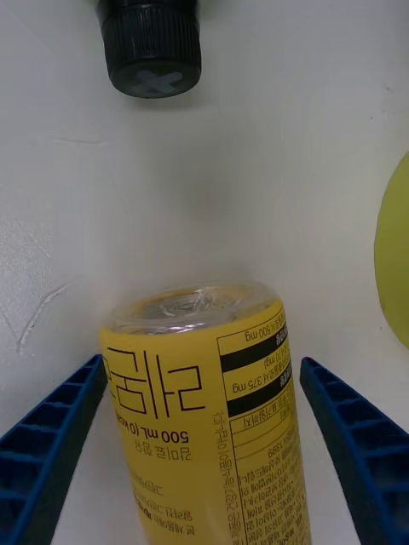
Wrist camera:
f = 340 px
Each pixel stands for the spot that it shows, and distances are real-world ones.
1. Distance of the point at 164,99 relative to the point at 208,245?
65mm
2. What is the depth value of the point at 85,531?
144mm
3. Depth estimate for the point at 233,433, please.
92mm
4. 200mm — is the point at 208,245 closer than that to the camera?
yes
